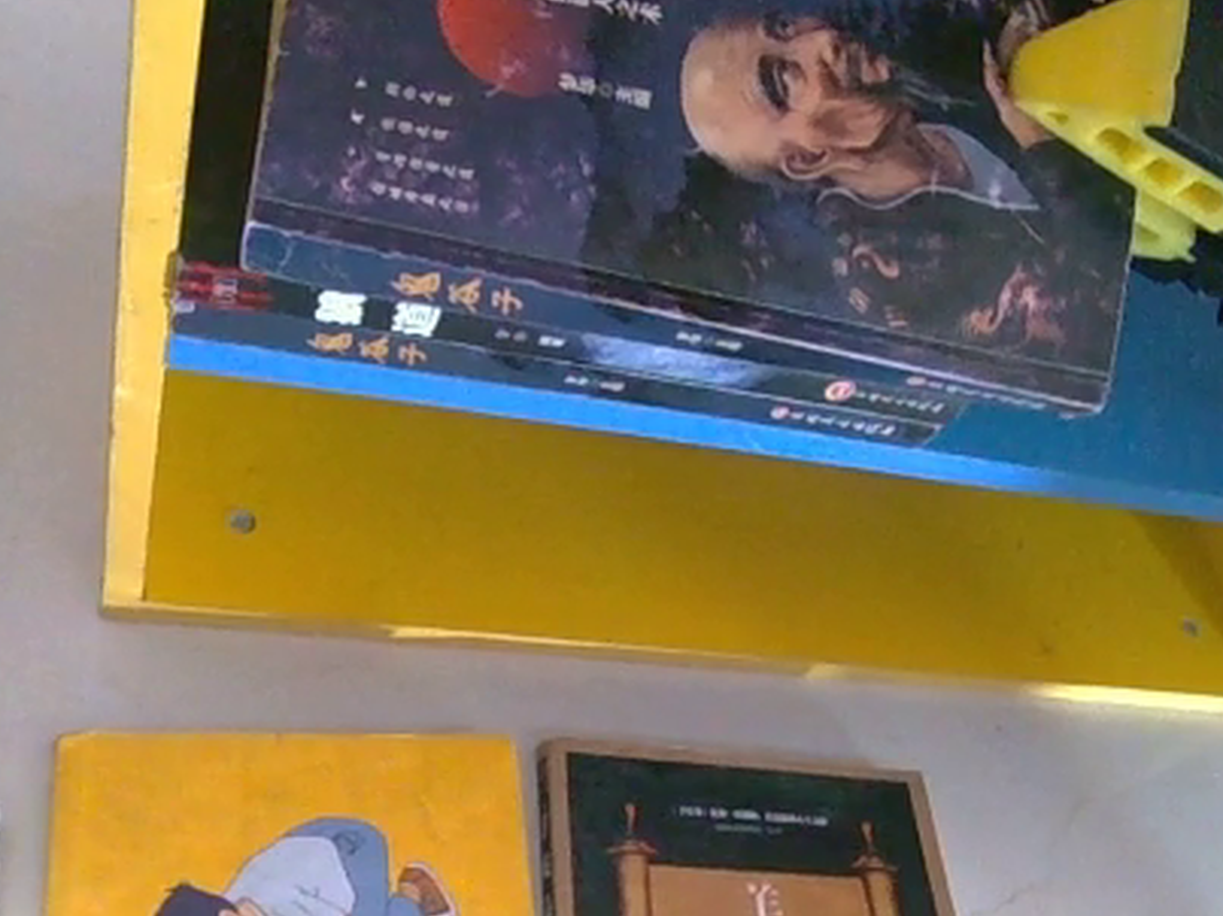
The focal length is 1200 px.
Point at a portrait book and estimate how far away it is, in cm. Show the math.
Location: (708, 119)
Endpoints: (277, 37), (1050, 138)
Size in the image = sqrt((1050 - 277)**2 + (138 - 37)**2) = 780 px
True size ~ 18.5 cm
Depth = focal length * true size / size in the image = 1200 * 18.5 / 780 = 28.5 cm
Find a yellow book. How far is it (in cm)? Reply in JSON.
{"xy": [304, 899], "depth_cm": 35.5}
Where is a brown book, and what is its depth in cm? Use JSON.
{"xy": [748, 914], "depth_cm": 39.6}
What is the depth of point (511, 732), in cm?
41.7
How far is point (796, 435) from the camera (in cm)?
33.2
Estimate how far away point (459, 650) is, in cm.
42.8
